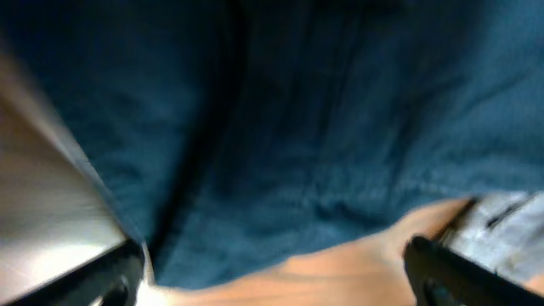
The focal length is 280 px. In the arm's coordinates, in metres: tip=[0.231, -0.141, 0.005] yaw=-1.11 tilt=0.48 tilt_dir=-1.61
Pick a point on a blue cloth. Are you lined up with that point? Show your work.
Blue cloth: at (278, 119)
Spot straight below the gripper: (252, 212)
Error right in the picture ≈ 0.011 m
Error up in the picture ≈ 0.038 m
Picture right, in the arm's axes = (cos(yaw), sin(yaw)) = (cos(-1.11), sin(-1.11)) = (0.445, -0.896)
Picture up, in the arm's axes = (-sin(yaw), cos(yaw)) = (0.896, 0.445)
Move = error right * picture right + error up * picture up = 0.011 * (0.445, -0.896) + 0.038 * (0.896, 0.445) = (0.039, 0.007) m
New position = tip + move = (0.231, -0.141) + (0.039, 0.007) = (0.270, -0.134) m
Length of the move = sqrt(0.039^2 + 0.007^2) = 0.040 m
Lined up (within 0.02 m)? 0.040 >= 0.02, so no
